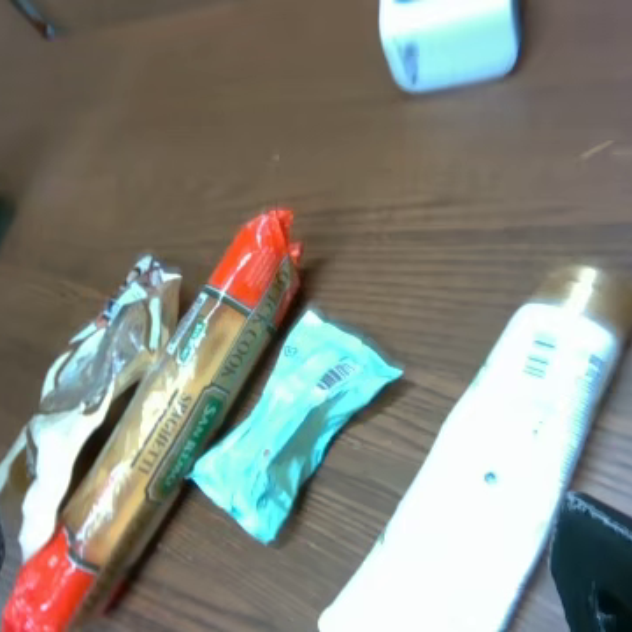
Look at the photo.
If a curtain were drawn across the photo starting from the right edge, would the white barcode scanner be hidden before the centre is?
Yes.
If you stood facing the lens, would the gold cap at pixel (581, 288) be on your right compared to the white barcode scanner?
No.
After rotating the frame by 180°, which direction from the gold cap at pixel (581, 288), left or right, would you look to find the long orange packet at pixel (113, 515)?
Right.
